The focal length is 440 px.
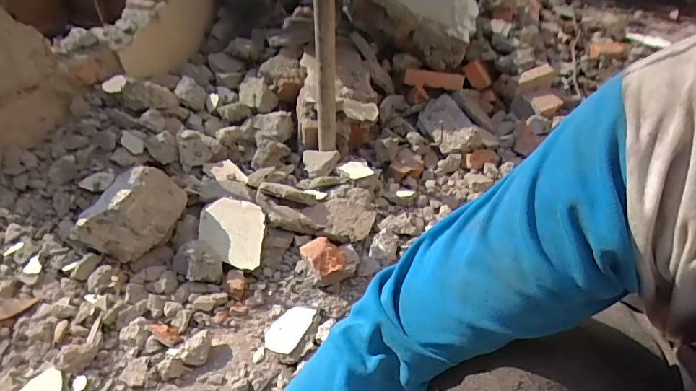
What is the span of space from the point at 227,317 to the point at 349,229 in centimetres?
29.5

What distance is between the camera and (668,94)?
0.217 metres

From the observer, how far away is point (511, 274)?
0.846 feet

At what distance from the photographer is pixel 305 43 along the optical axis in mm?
1311

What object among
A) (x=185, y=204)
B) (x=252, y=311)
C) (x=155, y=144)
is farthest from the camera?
(x=155, y=144)

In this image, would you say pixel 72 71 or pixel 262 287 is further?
pixel 72 71

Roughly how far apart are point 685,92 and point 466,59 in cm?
127.6

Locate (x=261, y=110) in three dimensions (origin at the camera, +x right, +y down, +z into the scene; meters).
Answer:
(-0.239, -0.234, 1.207)

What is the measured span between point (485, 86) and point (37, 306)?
131.7 cm

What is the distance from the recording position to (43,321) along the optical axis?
2.538ft

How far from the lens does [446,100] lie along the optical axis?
1243 millimetres

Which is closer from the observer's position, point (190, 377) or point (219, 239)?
point (190, 377)

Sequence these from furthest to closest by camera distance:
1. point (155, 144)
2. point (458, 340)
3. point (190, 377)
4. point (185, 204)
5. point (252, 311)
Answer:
point (155, 144), point (185, 204), point (252, 311), point (190, 377), point (458, 340)

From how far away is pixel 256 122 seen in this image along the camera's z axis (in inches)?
45.81

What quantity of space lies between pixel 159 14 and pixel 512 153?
107.2 cm

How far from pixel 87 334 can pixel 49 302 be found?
105mm

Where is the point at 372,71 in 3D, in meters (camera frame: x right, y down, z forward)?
(0.077, -0.382, 1.353)

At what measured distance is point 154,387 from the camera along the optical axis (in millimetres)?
695

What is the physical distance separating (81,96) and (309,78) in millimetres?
579

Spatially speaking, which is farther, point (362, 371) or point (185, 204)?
point (185, 204)

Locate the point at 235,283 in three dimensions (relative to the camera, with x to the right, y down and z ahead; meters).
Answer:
(-0.211, 0.164, 0.820)

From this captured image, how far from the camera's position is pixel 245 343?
765mm

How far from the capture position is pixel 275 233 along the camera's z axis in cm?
91.1
